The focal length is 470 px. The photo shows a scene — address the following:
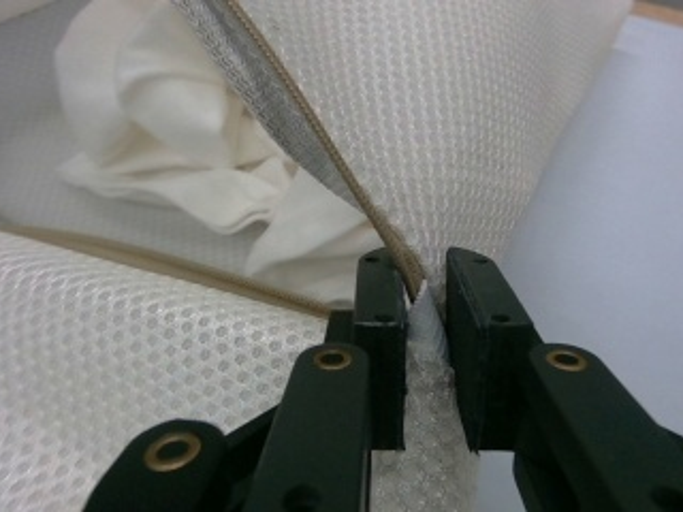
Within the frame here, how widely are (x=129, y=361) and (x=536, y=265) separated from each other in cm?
14.1

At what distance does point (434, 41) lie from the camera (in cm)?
10.9

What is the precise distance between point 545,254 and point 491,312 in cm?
11.8

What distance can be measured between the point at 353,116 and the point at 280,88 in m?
0.015

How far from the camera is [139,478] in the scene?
0.051 m

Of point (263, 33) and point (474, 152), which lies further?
point (474, 152)

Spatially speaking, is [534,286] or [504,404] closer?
[504,404]

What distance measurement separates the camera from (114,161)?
0.204 m

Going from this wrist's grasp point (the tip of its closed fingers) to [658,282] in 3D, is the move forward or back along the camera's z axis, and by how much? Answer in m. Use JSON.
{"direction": "forward", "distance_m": 0.057}

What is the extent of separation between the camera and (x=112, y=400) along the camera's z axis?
9.5cm

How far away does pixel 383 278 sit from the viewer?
0.091 metres

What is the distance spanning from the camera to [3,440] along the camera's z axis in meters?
0.096

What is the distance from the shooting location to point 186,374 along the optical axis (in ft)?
0.313

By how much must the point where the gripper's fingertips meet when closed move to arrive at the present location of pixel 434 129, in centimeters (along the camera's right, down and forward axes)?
(0.2, -3.6, -0.6)

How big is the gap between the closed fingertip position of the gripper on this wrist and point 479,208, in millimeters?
28

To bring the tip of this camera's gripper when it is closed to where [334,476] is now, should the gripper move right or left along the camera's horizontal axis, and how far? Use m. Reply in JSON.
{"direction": "left", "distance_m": 0.020}

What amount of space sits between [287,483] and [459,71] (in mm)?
103

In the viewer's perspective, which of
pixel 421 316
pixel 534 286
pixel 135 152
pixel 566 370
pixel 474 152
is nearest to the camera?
pixel 566 370

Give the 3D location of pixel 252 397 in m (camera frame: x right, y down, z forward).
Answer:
(-0.017, 0.028, 0.093)

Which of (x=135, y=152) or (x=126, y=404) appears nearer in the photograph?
(x=126, y=404)

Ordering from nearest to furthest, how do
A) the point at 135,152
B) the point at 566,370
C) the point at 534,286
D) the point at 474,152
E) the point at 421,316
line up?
the point at 566,370, the point at 421,316, the point at 474,152, the point at 534,286, the point at 135,152

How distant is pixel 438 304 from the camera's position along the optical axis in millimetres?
94

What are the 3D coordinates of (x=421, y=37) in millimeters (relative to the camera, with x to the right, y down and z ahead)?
(19, -51, 106)

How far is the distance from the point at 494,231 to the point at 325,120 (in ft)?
0.206

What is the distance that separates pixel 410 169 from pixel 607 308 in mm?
109

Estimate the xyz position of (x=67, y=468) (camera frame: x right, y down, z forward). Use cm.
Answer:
(-5.1, 4.0, 9.2)

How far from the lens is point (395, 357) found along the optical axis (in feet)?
0.239
